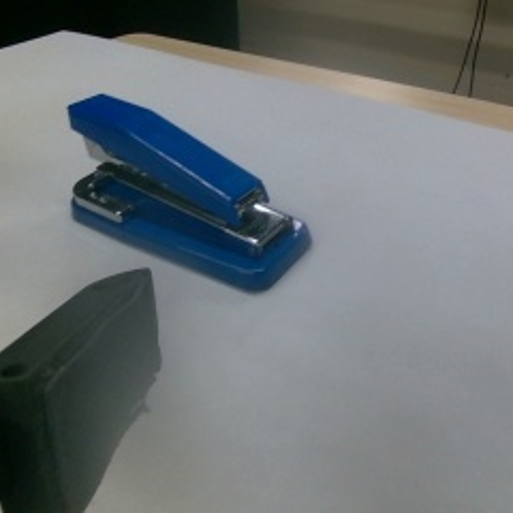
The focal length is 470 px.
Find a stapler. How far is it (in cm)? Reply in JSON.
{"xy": [167, 197], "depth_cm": 22.9}
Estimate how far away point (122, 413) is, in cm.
7.7
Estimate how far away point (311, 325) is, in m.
0.196
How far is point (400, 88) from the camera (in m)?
0.465
